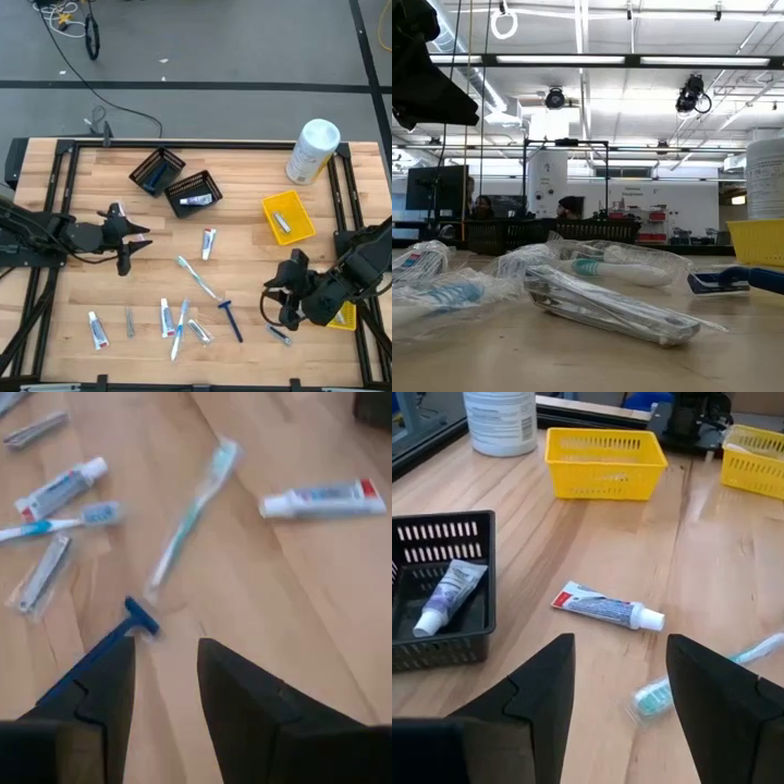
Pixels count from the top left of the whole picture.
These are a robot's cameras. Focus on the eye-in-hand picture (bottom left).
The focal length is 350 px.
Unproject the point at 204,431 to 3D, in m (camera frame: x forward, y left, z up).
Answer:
(0.380, -0.007, 0.165)

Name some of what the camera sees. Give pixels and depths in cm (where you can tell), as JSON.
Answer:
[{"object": "teal toothbrush", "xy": [192, 506], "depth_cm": 33.6}, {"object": "blue razor", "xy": [105, 648]}]

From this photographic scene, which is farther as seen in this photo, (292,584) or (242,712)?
(292,584)

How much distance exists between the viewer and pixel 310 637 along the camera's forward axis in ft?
0.927

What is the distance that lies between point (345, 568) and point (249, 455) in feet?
0.474

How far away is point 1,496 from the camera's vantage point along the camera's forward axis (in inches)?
14.05

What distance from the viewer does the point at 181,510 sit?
33.8cm

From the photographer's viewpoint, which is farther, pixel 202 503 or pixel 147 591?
pixel 202 503

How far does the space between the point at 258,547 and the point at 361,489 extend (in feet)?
0.341

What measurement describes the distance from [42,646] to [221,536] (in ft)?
0.599

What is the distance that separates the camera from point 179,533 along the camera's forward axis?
0.317m

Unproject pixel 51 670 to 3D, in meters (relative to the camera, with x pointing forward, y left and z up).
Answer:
(0.275, 0.118, -0.067)

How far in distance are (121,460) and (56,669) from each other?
0.226 meters

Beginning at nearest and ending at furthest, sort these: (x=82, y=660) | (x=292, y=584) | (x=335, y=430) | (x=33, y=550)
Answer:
(x=82, y=660) < (x=292, y=584) < (x=33, y=550) < (x=335, y=430)

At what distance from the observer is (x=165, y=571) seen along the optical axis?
1.017ft

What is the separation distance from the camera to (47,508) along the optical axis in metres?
0.337

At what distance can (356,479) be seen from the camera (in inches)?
13.56

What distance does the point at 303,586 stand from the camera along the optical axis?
30.0cm
